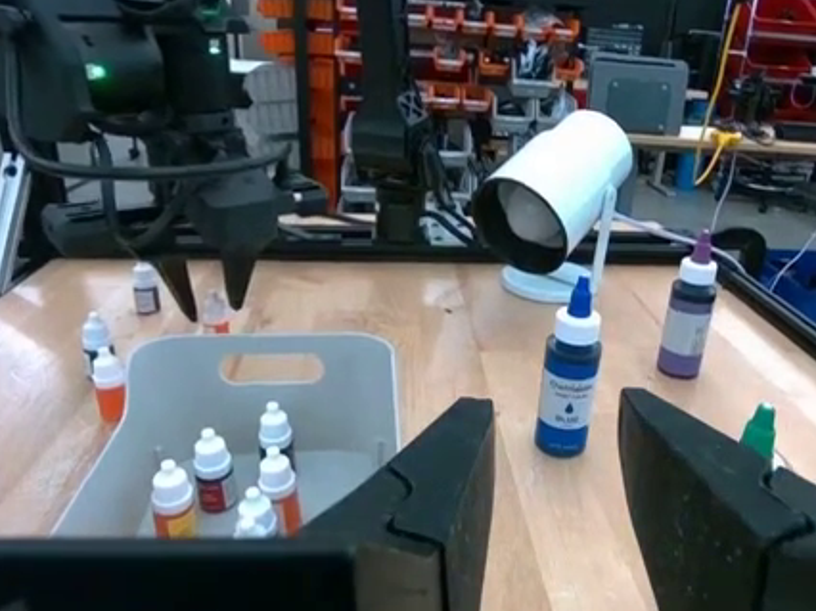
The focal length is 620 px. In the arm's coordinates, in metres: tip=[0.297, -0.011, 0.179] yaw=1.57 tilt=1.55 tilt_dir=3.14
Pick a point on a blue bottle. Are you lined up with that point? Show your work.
Blue bottle: pixel (573, 347)
Going straight down, the gripper lands: below the picture
Offset right in the picture ~ 0.037 m
Offset up in the picture ~ 0.227 m
Picture right, in the arm's axes = (cos(yaw), sin(yaw)) = (cos(1.57), sin(1.57)) = (0.001, 1.000)
Picture up, in the arm's axes = (-sin(yaw), cos(yaw)) = (-1.000, 0.001)
Move = offset right * picture right + offset up * picture up = 0.037 * (0.001, 1.000) + 0.227 * (-1.000, 0.001) = (-0.227, 0.037) m
Goal = tip + move = (0.297, -0.011) + (-0.227, 0.037) = (0.070, 0.026) m
Length of the move = sqrt((-0.227)**2 + 0.037**2) = 0.230 m
Lined up (within 0.02 m)? 0.230 >= 0.02, so no
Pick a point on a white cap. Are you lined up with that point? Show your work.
White cap: pixel (173, 485)
Going straight down, the gripper lands: below the picture
Offset right in the picture ~ -0.156 m
Offset up in the picture ~ 0.143 m
Picture right, in the arm's axes = (cos(yaw), sin(yaw)) = (cos(1.57), sin(1.57)) = (0.001, 1.000)
Picture up, in the arm's axes = (-sin(yaw), cos(yaw)) = (-1.000, 0.001)
Move = offset right * picture right + offset up * picture up = -0.156 * (0.001, 1.000) + 0.143 * (-1.000, 0.001) = (-0.143, -0.156) m
Goal = tip + move = (0.297, -0.011) + (-0.143, -0.156) = (0.154, -0.167) m
Length of the move = sqrt((-0.143)**2 + (-0.156)**2) = 0.212 m
Lined up (within 0.02 m)? 0.212 >= 0.02, so no
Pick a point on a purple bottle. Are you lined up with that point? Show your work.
Purple bottle: pixel (688, 320)
Going straight down, the gripper lands: below the picture
Offset right in the picture ~ 0.137 m
Offset up in the picture ~ 0.330 m
Picture right, in the arm's axes = (cos(yaw), sin(yaw)) = (cos(1.57), sin(1.57)) = (0.001, 1.000)
Picture up, in the arm's axes = (-sin(yaw), cos(yaw)) = (-1.000, 0.001)
Move = offset right * picture right + offset up * picture up = 0.137 * (0.001, 1.000) + 0.330 * (-1.000, 0.001) = (-0.330, 0.137) m
Goal = tip + move = (0.297, -0.011) + (-0.330, 0.137) = (-0.033, 0.126) m
Length of the move = sqrt((-0.330)**2 + 0.137**2) = 0.357 m
Lined up (within 0.02 m)? 0.357 >= 0.02, so no
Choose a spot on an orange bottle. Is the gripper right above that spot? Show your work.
Orange bottle: pixel (108, 378)
Going straight down, the gripper lands: below the picture
Offset right in the picture ~ -0.240 m
Offset up in the picture ~ 0.235 m
Picture right, in the arm's axes = (cos(yaw), sin(yaw)) = (cos(1.57), sin(1.57)) = (0.001, 1.000)
Picture up, in the arm's axes = (-sin(yaw), cos(yaw)) = (-1.000, 0.001)
Move = offset right * picture right + offset up * picture up = -0.240 * (0.001, 1.000) + 0.235 * (-1.000, 0.001) = (-0.235, -0.240) m
Goal = tip + move = (0.297, -0.011) + (-0.235, -0.240) = (0.062, -0.251) m
Length of the move = sqrt((-0.235)**2 + (-0.240)**2) = 0.336 m
Lined up (within 0.02 m)? 0.336 >= 0.02, so no
